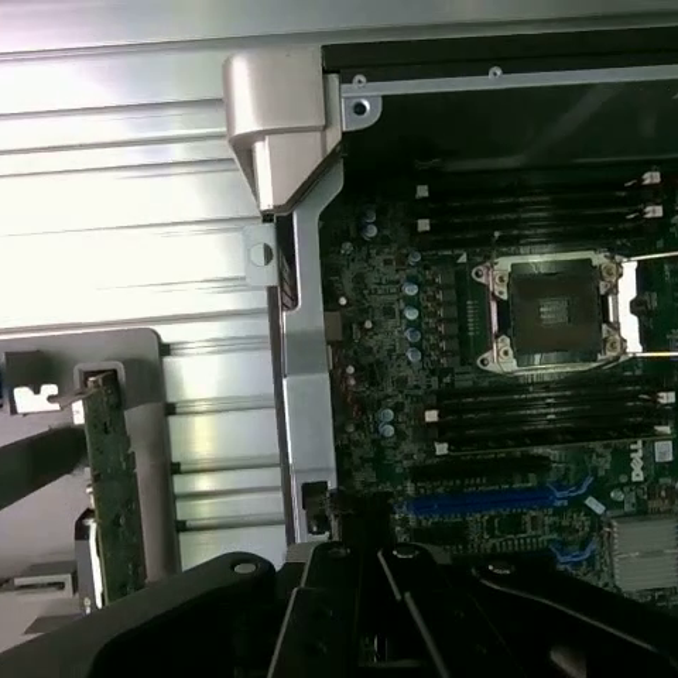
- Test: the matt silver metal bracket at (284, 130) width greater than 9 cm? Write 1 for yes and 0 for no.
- 0
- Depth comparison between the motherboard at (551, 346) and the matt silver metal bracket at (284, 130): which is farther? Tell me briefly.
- The motherboard is the more distant one.
